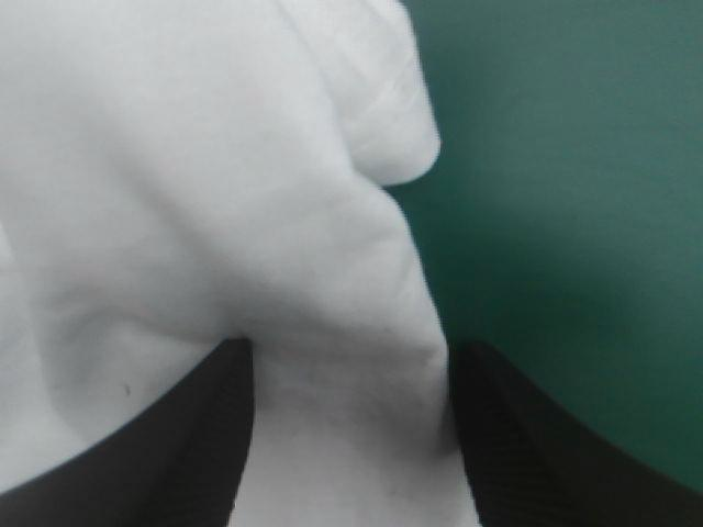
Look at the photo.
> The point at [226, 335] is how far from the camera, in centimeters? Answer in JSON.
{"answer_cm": 12.4}
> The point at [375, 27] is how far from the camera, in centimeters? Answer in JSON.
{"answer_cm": 10.2}
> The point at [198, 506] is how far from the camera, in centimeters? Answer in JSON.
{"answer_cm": 8.5}
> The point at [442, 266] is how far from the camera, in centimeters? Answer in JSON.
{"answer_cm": 11.5}
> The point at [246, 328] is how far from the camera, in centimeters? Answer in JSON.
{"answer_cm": 12.2}
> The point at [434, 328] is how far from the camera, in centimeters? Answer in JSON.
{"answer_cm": 11.7}
